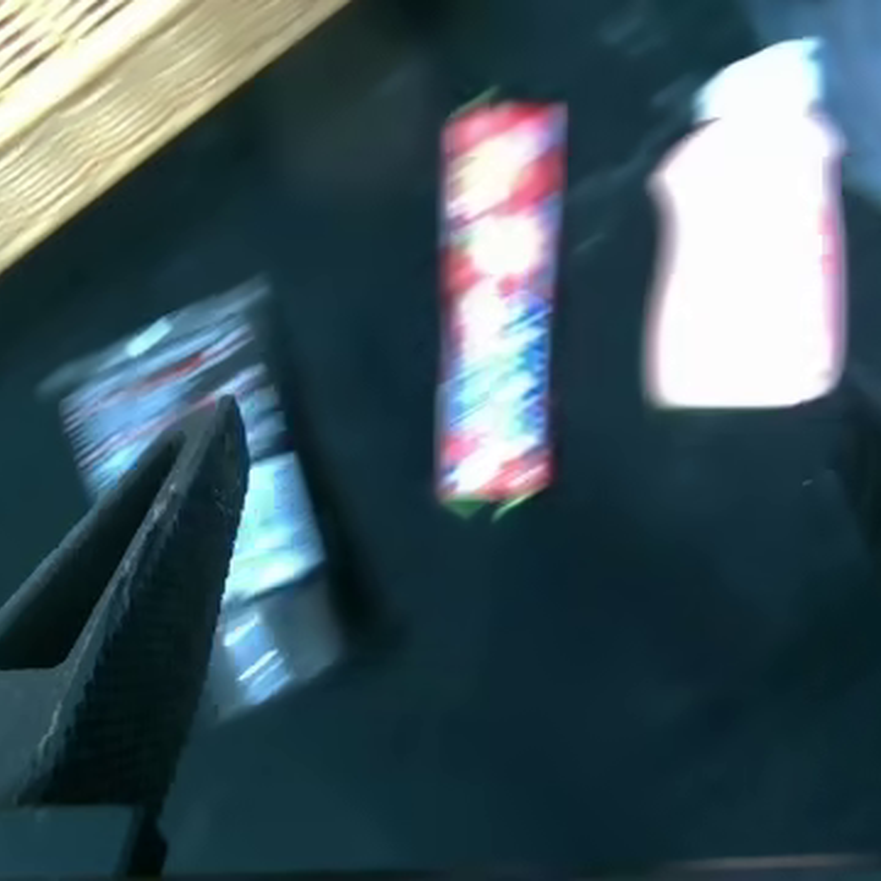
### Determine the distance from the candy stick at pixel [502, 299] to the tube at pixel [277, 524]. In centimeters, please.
Approx. 10.2 cm

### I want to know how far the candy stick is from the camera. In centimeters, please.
Approx. 26.0 cm

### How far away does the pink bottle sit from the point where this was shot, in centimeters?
Approx. 25.4 cm

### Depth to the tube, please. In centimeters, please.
Approx. 24.8 cm

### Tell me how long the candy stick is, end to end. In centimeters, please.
Approx. 13.4 cm

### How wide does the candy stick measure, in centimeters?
Approx. 3.6 cm

